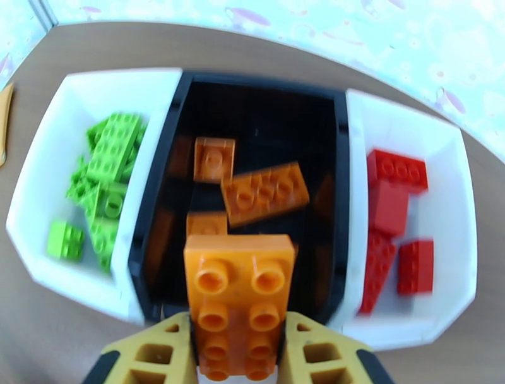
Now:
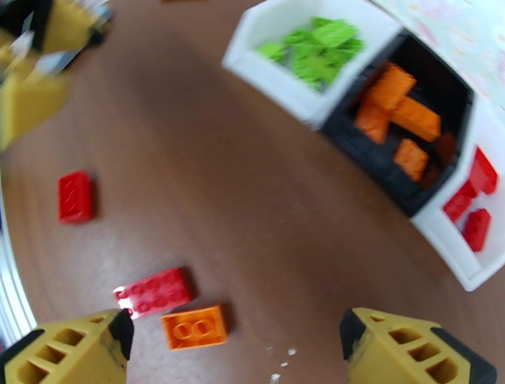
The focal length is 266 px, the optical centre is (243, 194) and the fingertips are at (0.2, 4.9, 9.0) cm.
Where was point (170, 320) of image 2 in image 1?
out of view
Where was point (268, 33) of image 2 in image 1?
[48, 211]
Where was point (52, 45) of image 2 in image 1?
out of view
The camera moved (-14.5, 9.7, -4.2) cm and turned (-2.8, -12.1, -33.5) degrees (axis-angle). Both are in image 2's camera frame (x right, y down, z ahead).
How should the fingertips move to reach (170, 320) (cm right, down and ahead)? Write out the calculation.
In image 1: out of view, so can't triangulate
Depth by eye ≈ 19.2 cm
Right of the camera ≈ -5.9 cm
Down from the camera ≈ 10.2 cm
From the fingertips = (right, down, depth) - fingertips = (-5.9, 10.2, 19.2) - (0.2, 4.9, 9.0) = (-6.1, 5.3, 10.2) cm
Between the fingers? no
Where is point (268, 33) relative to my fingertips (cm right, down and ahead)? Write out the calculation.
In image 1: (48, 211)
Lens distortion: too large to triangulate
Depth by eye ≈ 24.1 cm
Right of the camera ≈ 2.7 cm
Down from the camera ≈ -17.1 cm
From the fingertips = (right, down, depth) - fingertips = (2.7, -17.1, 24.1) - (0.2, 4.9, 9.0) = (2.5, -22.0, 15.1) cm
Between the fingers? no
